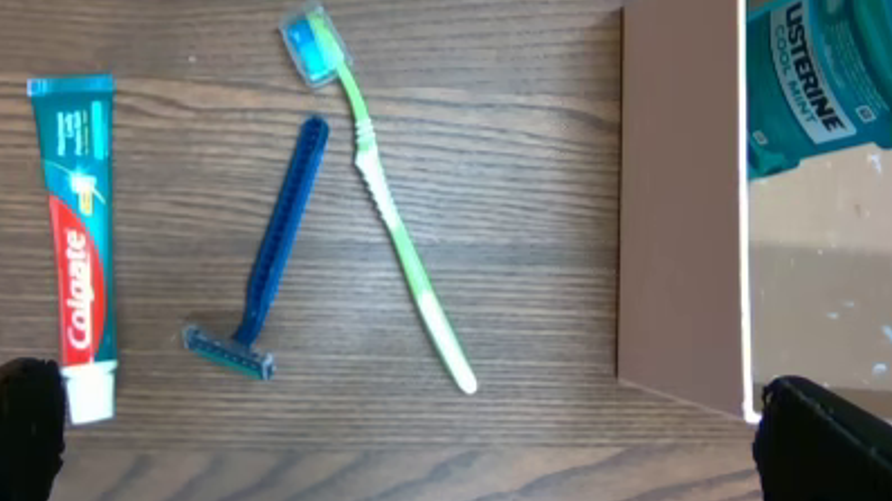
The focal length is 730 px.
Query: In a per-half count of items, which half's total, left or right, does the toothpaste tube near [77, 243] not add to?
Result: right
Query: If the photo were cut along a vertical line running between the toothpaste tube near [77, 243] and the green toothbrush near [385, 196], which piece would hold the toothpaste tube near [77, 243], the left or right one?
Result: left
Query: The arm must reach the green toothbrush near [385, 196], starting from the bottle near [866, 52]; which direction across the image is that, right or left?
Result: left
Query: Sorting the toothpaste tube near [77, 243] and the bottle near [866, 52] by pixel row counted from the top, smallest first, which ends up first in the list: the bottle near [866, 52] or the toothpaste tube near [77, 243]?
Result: the bottle
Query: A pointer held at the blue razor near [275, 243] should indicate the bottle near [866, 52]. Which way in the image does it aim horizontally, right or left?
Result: right
